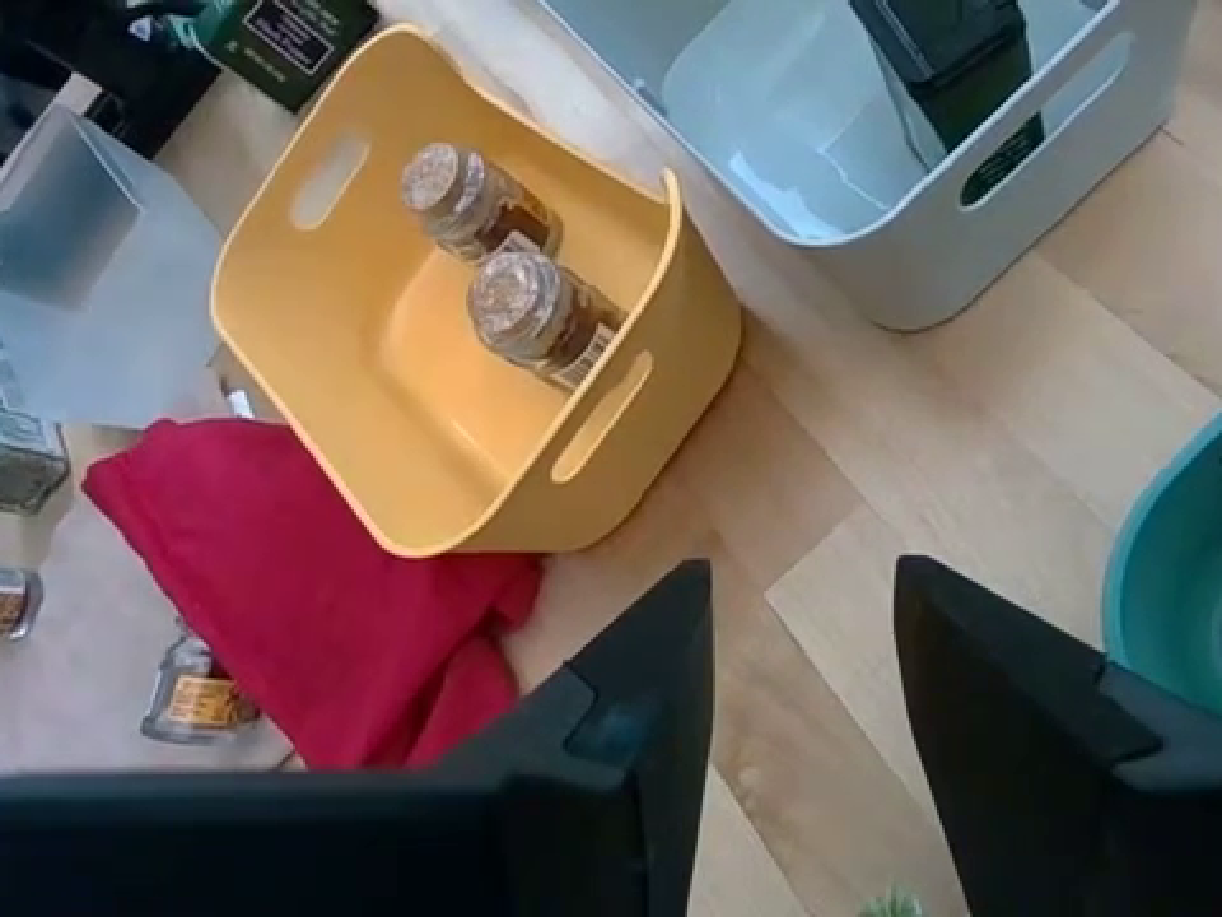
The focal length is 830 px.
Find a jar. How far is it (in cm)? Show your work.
Position in the image: (482, 215)
Edge pixels: (450, 250), (508, 173)
Apparent span = √((508 − 450)² + (250 − 173)²) = 96 px
Actual span ≈ 3.9 cm
Distance from the camera = focal length × actual span ÷ apparent span = 830 × 3.9 ÷ 96 = 33.7 cm
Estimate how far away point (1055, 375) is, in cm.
25.5
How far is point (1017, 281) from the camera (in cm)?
26.9
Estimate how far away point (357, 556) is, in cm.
31.7
